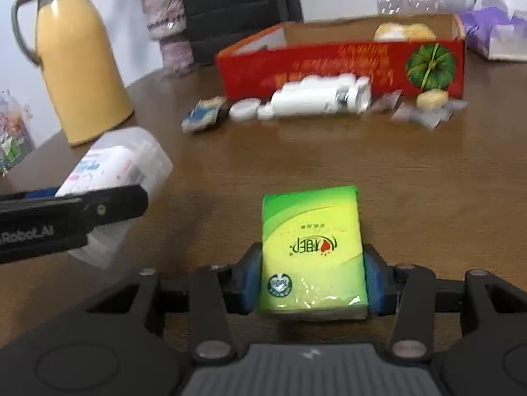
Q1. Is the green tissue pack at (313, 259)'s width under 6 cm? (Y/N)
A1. Y

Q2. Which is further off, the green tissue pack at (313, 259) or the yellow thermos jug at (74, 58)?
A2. I'd go with the yellow thermos jug.

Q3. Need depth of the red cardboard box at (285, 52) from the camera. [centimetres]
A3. Close to 38.3 cm.

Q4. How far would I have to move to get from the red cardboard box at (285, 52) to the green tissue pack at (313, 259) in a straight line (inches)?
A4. Somewhere around 12.5 in.

